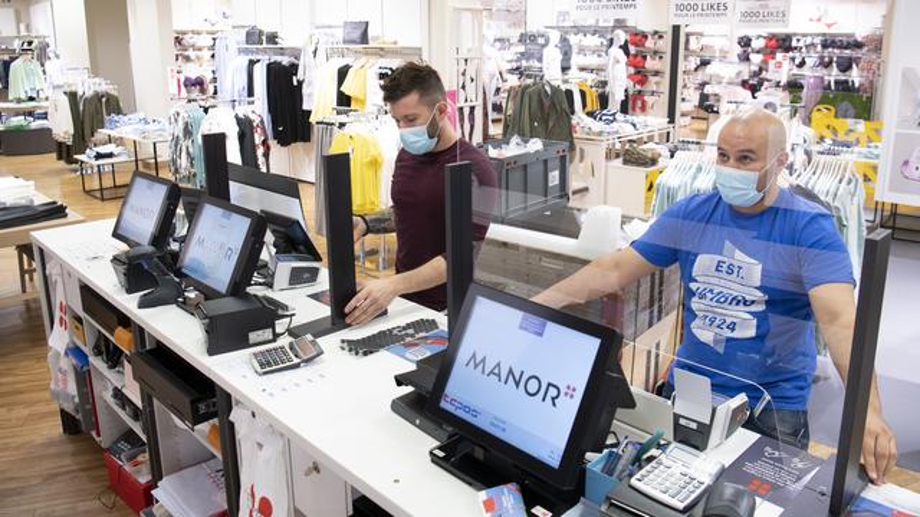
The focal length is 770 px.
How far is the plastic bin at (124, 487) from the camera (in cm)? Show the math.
Edges: (103, 457), (152, 504)
True size: about 27.1 cm
Apparent size = sqrt((152 - 103)^2 + (504 - 457)^2) = 68 px
Distance = focal length * true size / apparent size = 770 * 27.1 / 68 = 306.9 cm
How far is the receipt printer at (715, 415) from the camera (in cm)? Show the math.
Edges: (702, 375), (702, 451)
True size: about 16.5 cm
Apparent size = 451 - 375 = 76 px
Distance = focal length * true size / apparent size = 770 * 16.5 / 76 = 167.2 cm
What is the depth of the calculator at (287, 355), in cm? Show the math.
Edges: (252, 367), (320, 345)
True size: about 20.6 cm
Apparent size = sqrt((320 - 252)^2 + (367 - 345)^2) = 71 px
Distance = focal length * true size / apparent size = 770 * 20.6 / 71 = 223.4 cm
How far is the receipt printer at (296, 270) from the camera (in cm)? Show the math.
Edges: (271, 268), (320, 268)
True size: about 18.9 cm
Apparent size = 320 - 271 = 49 px
Distance = focal length * true size / apparent size = 770 * 18.9 / 49 = 297.0 cm
